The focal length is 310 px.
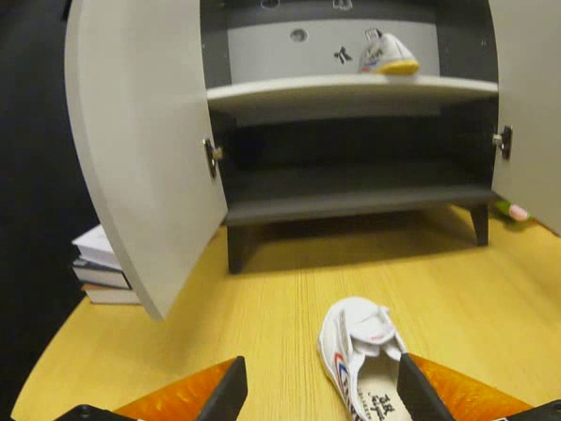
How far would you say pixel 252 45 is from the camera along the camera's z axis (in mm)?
574

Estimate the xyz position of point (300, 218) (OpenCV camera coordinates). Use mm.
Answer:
(28, 12, 417)

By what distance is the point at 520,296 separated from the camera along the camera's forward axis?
318mm

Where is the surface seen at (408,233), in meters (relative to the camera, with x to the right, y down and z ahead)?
(0.247, 0.048, 0.541)

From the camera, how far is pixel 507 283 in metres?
0.353

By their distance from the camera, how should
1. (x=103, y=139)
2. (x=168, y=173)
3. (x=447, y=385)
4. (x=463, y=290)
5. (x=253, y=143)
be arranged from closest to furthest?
(x=447, y=385)
(x=103, y=139)
(x=168, y=173)
(x=463, y=290)
(x=253, y=143)

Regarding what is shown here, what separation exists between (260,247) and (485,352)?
1.410ft

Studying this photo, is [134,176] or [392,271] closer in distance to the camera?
[134,176]

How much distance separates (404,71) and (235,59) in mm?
414

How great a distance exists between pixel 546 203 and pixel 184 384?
42.3 centimetres

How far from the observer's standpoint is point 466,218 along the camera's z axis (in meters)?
0.565

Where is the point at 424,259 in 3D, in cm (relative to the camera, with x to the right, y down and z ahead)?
(24.0, 9.1, 45.3)

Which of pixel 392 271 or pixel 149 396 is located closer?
pixel 149 396

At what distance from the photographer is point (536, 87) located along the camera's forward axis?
0.253 m

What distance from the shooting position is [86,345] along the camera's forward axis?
358 mm

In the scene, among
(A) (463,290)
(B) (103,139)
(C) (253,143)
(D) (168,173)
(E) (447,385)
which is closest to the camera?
(E) (447,385)

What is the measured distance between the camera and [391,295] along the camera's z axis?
0.383 m

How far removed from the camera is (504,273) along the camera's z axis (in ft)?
1.231

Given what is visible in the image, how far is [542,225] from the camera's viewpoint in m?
0.481

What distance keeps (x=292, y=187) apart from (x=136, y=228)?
32.4cm

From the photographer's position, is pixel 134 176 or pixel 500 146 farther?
pixel 500 146

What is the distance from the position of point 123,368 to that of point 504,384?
1.546ft

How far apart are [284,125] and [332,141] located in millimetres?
112
